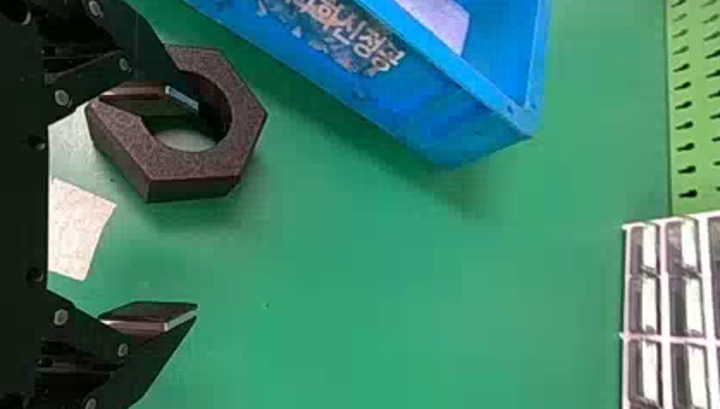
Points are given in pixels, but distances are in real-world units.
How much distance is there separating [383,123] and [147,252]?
21.4 cm

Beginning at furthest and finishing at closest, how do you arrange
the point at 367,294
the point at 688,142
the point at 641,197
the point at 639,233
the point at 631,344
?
the point at 688,142
the point at 641,197
the point at 639,233
the point at 631,344
the point at 367,294

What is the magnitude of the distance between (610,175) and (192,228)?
58.9cm

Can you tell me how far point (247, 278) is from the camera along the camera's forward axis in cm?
26.3

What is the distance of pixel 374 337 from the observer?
0.30 meters

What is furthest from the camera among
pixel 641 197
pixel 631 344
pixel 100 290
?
pixel 641 197

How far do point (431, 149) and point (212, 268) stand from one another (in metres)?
0.22

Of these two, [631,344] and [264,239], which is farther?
[631,344]

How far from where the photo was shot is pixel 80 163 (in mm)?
226

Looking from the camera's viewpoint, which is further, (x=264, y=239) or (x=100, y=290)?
(x=264, y=239)

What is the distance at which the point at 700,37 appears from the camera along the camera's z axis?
2.472 ft

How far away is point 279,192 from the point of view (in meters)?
0.29

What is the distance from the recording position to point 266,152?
290mm

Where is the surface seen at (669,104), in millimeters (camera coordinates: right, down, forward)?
(621, -201, 741)

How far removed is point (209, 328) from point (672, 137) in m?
0.86

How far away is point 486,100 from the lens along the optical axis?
0.28 meters

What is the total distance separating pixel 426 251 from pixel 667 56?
2.722 ft

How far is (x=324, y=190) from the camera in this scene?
1.016 feet

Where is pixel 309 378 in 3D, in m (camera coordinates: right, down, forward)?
(-0.037, 0.127, 0.269)

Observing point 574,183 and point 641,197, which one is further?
point 641,197

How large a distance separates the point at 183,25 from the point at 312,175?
0.15 metres

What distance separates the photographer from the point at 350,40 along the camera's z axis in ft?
0.93

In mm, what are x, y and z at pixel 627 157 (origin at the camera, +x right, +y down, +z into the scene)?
(438, -76, 603)
